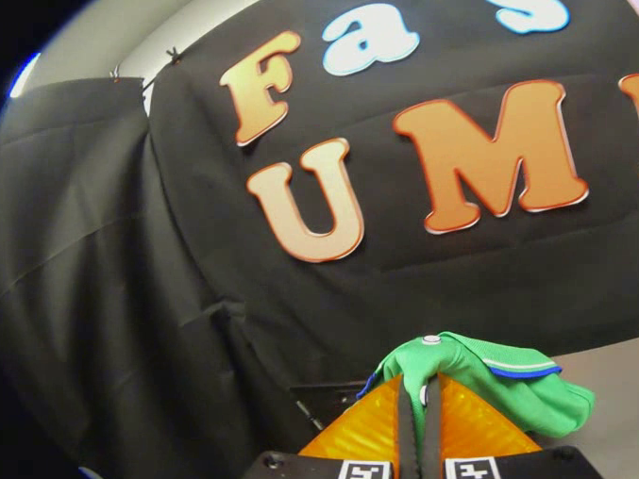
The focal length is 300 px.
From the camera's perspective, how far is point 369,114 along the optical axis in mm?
617

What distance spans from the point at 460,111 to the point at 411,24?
282mm

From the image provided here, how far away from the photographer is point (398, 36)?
1.715ft

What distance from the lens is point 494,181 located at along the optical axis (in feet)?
1.761

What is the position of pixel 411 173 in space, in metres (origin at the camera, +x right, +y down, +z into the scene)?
(0.190, -0.164, 0.619)

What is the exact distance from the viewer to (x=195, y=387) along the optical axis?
0.776 meters

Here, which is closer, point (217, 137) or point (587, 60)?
point (587, 60)

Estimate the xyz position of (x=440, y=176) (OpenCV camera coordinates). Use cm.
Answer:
(24.6, -15.4, 58.9)

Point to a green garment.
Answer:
(486,378)

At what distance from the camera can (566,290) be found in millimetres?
524

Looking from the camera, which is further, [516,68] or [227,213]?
[227,213]

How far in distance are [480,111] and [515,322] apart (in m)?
0.579

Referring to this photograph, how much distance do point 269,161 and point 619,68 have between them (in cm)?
90.6

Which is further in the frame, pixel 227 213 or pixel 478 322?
pixel 227 213

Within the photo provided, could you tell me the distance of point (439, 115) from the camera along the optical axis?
547 mm

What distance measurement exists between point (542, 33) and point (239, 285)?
3.709ft

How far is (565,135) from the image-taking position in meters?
0.431

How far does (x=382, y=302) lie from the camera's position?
2.478ft
